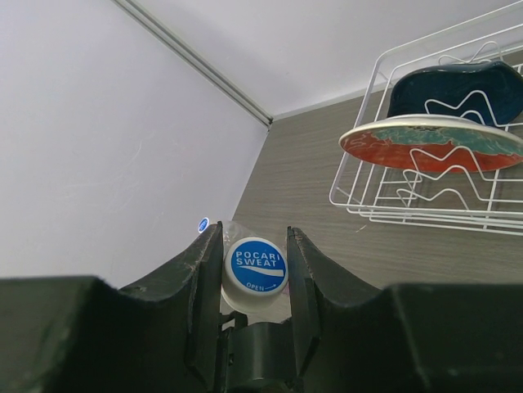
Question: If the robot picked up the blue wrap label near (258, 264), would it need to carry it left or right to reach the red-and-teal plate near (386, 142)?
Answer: Right.

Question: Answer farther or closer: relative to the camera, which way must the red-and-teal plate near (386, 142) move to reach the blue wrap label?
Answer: Closer.

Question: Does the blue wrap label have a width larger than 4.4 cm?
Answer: No.

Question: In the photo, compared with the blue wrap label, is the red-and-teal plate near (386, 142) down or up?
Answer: Up.

